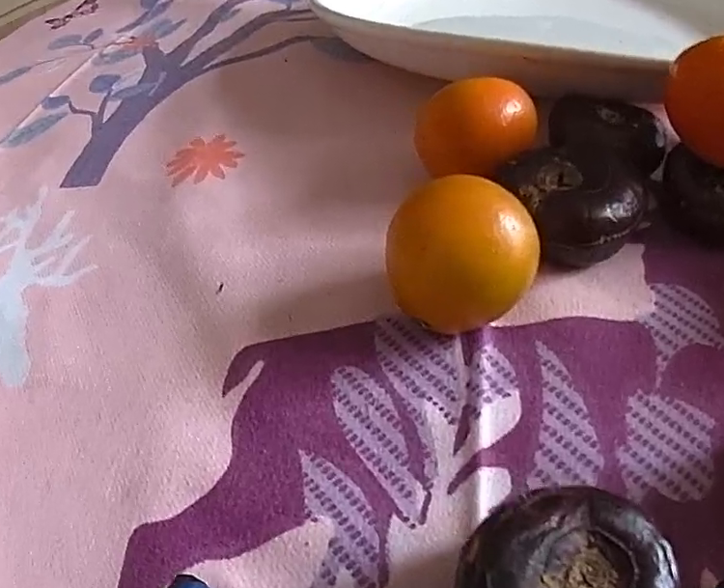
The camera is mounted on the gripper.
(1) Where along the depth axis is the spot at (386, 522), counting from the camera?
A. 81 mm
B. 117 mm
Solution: B
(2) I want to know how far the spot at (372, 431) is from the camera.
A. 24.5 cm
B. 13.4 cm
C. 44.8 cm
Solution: B
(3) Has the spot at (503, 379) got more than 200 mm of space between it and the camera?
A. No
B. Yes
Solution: A
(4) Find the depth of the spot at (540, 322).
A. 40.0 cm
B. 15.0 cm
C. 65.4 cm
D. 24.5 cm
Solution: B
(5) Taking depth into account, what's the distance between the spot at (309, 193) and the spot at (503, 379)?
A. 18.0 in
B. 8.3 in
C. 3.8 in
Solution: C
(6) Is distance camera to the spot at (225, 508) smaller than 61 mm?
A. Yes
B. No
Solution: B
